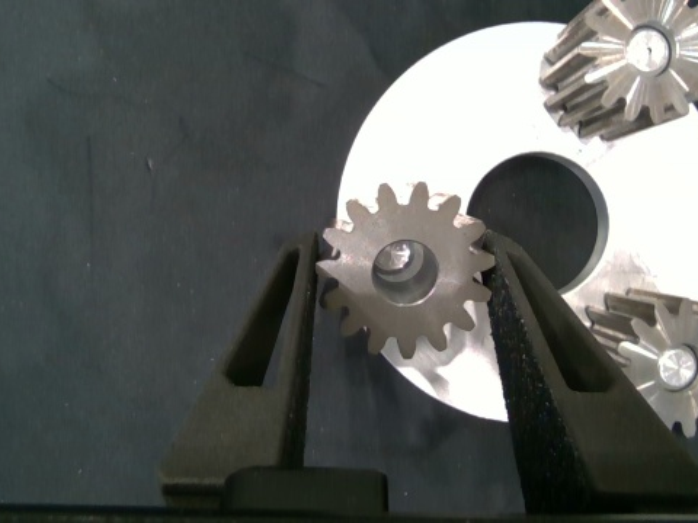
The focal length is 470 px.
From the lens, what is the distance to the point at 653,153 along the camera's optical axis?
0.16 meters

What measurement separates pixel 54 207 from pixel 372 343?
128mm

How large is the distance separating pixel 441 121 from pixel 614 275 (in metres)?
0.08

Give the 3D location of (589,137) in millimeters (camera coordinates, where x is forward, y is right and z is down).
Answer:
(154, 80, -41)

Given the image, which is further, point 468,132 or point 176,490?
point 468,132

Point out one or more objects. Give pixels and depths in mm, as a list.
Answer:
- white carrier disc (650, 173): 160 mm

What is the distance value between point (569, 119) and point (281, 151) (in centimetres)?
9.7

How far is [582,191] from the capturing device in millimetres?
170

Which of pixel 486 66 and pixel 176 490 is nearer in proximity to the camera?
pixel 176 490

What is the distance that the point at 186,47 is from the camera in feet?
0.54

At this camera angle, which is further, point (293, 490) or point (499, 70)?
point (499, 70)

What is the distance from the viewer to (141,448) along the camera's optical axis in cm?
17.1

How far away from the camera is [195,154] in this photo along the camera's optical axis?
16.7cm

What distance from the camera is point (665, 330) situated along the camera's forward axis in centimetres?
13.7

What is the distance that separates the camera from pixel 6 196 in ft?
0.54

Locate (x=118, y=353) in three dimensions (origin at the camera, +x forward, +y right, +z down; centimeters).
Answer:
(16.9, -8.2, 3.3)

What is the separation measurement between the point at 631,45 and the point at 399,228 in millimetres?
84

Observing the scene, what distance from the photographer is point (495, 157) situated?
0.16m
